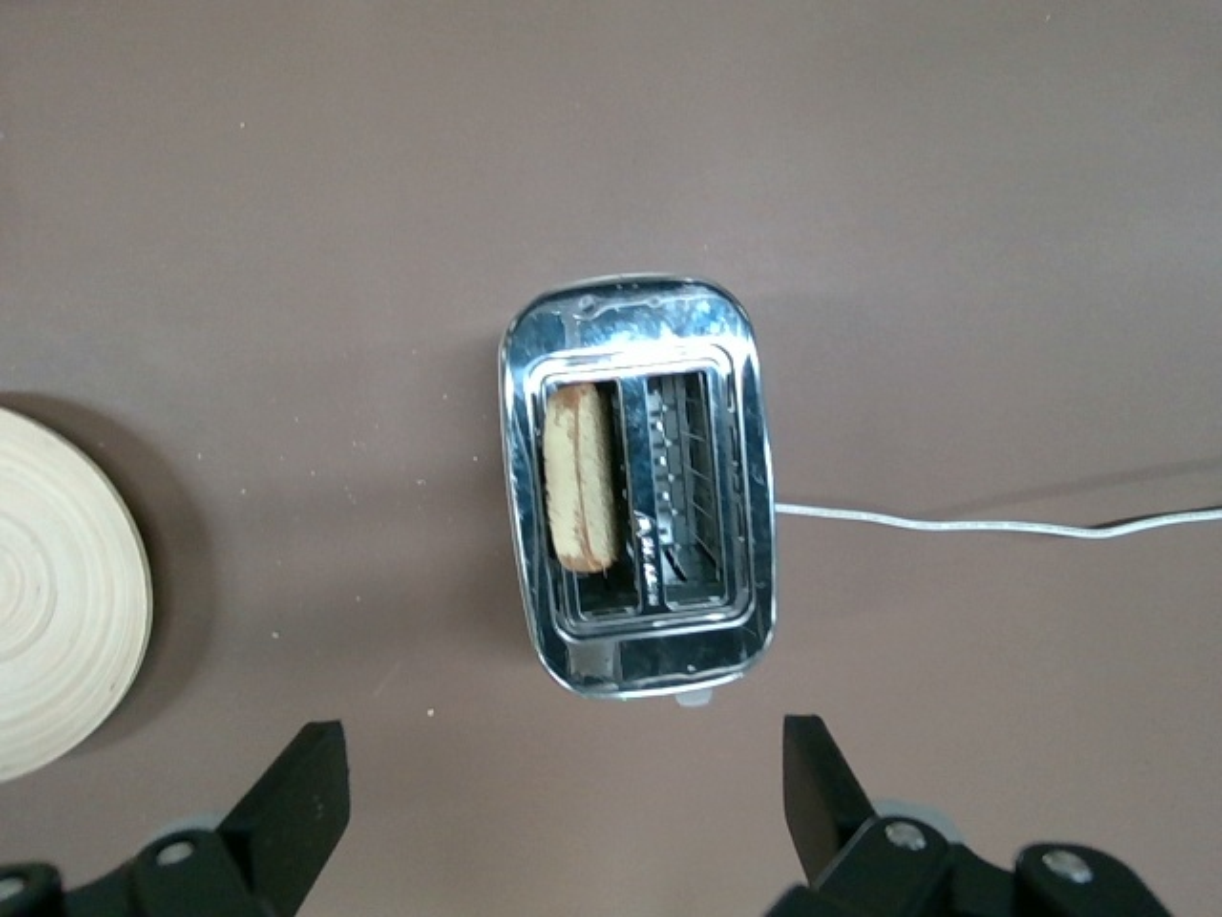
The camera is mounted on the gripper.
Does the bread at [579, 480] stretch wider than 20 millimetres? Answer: yes
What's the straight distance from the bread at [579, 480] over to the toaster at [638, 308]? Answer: approx 103 millimetres
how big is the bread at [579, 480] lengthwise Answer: Estimated 107 millimetres.
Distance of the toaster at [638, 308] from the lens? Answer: The camera is 418 millimetres from the toaster at [638, 308].
